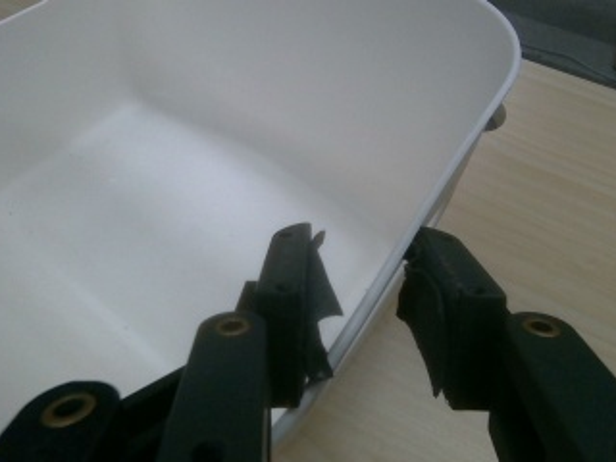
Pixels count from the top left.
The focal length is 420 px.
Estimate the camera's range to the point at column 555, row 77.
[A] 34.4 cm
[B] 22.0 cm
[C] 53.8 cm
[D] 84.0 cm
A
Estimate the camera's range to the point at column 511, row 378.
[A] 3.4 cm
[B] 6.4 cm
B
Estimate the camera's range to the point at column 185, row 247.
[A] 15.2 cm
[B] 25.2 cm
B
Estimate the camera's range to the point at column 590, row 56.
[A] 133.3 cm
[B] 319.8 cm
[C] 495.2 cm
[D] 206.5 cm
A
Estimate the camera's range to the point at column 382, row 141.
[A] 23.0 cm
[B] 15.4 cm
A
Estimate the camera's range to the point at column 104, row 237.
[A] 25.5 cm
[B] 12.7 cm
A
